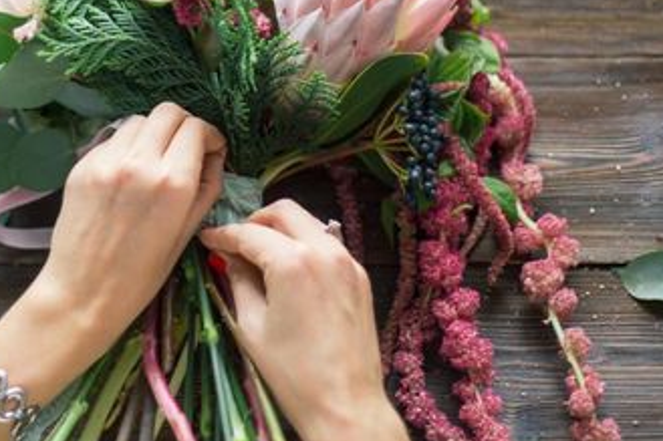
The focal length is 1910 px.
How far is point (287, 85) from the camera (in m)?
1.059
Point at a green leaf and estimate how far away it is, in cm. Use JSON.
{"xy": [371, 93], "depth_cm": 109.0}
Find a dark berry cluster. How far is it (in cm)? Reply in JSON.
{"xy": [422, 139], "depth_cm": 109.4}
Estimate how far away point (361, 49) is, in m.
1.074
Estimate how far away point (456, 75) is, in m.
1.135
